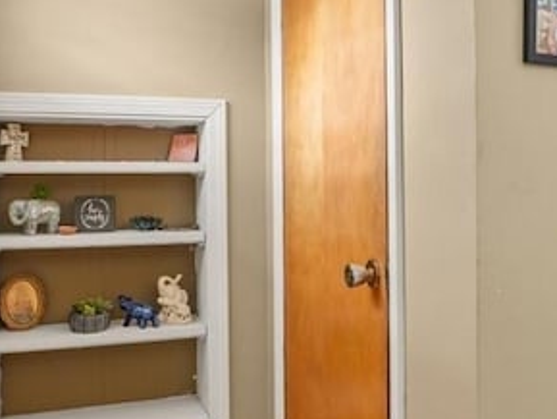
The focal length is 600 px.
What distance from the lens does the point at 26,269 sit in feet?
6.88

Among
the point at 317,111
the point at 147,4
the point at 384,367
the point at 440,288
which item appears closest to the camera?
the point at 440,288

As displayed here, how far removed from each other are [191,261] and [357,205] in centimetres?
98

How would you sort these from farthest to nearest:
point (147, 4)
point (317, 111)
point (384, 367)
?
point (147, 4) > point (317, 111) > point (384, 367)

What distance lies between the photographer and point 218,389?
2.10 metres

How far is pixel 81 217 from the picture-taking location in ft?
6.88

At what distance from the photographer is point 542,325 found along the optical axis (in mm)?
1037

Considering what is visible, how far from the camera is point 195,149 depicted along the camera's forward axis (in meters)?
2.16

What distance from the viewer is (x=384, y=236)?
1.31 meters

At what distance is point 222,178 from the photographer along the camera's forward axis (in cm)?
208

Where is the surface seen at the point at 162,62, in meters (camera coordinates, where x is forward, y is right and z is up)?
(2.05, -0.39, 0.50)

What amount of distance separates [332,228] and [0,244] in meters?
1.04

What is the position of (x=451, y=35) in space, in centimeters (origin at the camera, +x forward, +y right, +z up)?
(105, 31, 31)

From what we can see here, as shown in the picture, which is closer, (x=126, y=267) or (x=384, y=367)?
(x=384, y=367)

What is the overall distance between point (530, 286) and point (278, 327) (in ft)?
3.78

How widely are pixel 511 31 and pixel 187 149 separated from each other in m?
1.37

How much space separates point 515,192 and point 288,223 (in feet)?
3.35

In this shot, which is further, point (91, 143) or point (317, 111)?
point (91, 143)

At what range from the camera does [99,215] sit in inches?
83.3

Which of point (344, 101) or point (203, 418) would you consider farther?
point (203, 418)

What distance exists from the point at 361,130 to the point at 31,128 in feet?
3.99

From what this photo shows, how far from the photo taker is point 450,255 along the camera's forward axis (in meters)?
1.08

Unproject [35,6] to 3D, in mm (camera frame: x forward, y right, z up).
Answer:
(1952, -774, 650)
